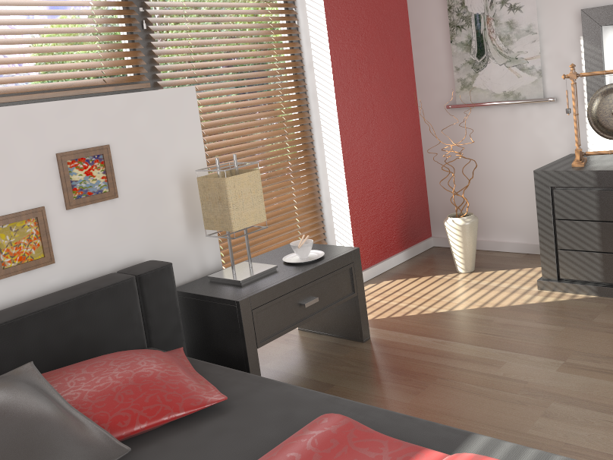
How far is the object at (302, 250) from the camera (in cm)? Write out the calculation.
Edge pixels: (289, 244), (313, 244)
Actual span ≈ 9.9 cm
Span in the image = 313 − 289 = 24 px
Focal length ≈ 670 px
Depth = focal length × actual span ÷ span in the image = 670 × 9.9 ÷ 24 = 276.4 cm
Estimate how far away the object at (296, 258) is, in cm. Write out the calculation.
Edge pixels: (282, 260), (324, 254)
Actual span ≈ 18.3 cm
Span in the image = √((324 − 282)² + (260 − 254)²) = 42 px
Depth = focal length × actual span ÷ span in the image = 670 × 18.3 ÷ 42 = 291.9 cm
